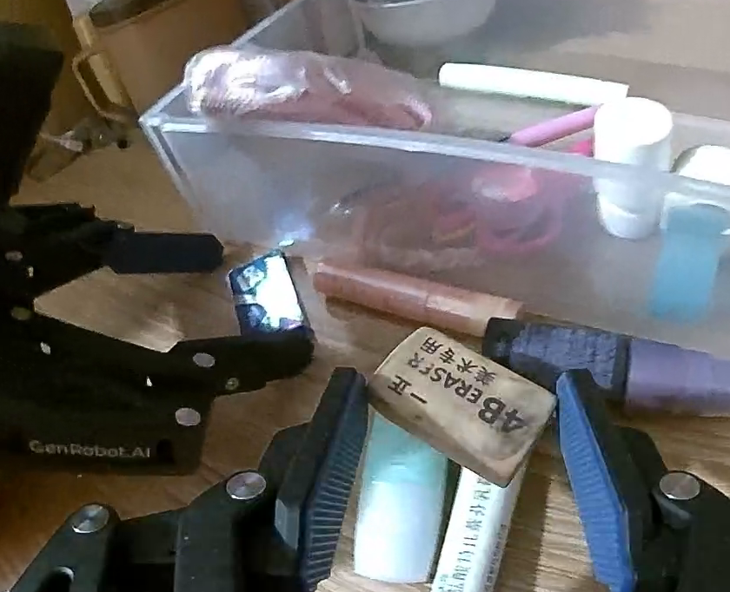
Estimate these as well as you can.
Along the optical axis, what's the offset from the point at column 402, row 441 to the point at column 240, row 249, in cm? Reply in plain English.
Measured from the camera, the point at column 240, row 249 sits behind the point at column 402, row 441 by 10.0 centimetres.
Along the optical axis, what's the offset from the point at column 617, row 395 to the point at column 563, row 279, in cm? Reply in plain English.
Measured from the camera, the point at column 563, row 279 sits behind the point at column 617, row 395 by 2.2 centimetres.
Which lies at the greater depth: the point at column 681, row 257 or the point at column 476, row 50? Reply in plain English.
Between the point at column 681, row 257 and the point at column 476, row 50, the more distant from the lens is the point at column 476, row 50.
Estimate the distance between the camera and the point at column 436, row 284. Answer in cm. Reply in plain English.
Along the camera's viewing axis, the point at column 436, row 284 is 19.2 centimetres out.
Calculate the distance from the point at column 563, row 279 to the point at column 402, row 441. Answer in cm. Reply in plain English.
A string stretched from the point at column 563, row 279 to the point at column 402, row 441 would measure 7.1 centimetres.
